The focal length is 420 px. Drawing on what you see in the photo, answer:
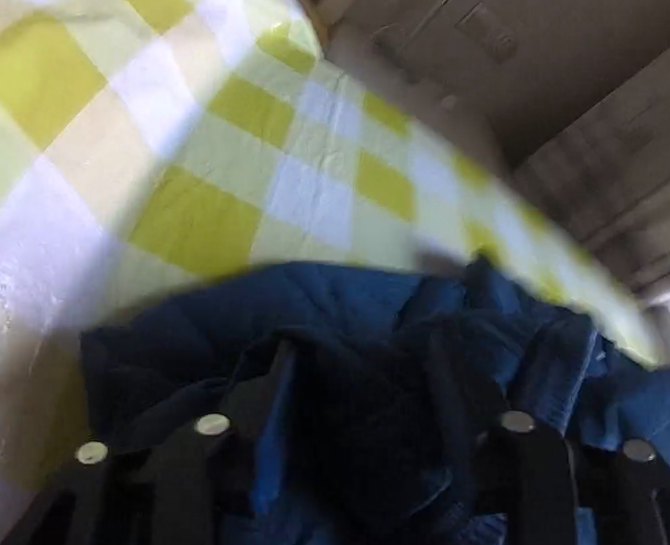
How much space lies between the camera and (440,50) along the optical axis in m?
0.968

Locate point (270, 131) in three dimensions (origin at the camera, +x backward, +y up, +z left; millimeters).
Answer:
(-262, 92, 43)

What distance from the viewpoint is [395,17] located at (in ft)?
2.960

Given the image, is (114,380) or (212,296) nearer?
(114,380)

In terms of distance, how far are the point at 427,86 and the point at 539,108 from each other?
1.272ft

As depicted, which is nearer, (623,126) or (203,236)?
(203,236)

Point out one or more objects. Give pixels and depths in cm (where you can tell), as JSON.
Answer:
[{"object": "blue padded jacket", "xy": [636, 394]}, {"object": "desk", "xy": [29, 84], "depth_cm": 11.5}]

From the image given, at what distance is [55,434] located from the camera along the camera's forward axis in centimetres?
10.2

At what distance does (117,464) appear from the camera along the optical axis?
0.072 metres

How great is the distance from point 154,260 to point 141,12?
0.452 ft

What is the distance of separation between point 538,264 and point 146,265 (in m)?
0.390

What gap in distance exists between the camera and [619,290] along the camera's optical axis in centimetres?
57.8

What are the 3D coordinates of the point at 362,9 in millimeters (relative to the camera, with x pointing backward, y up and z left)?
(-888, 654, -61)

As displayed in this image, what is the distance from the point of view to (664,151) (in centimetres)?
73.9

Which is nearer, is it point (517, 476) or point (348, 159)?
point (517, 476)

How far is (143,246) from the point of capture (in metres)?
0.163

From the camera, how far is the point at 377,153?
32.8 cm
